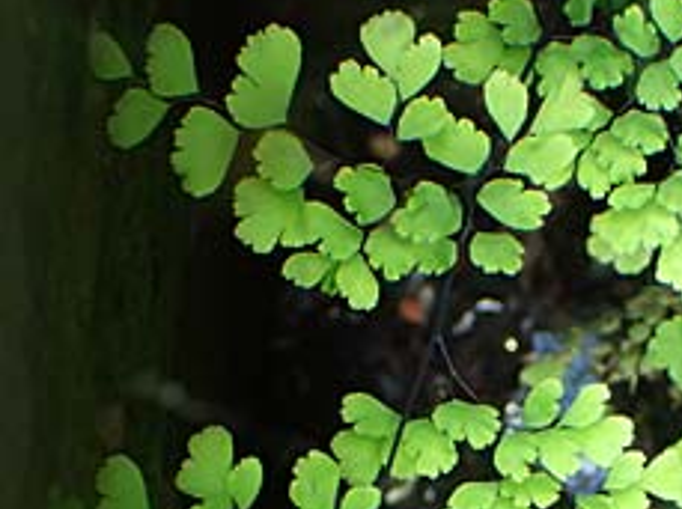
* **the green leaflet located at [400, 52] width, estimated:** 13 millimeters.
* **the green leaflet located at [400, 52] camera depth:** 560 millimeters.
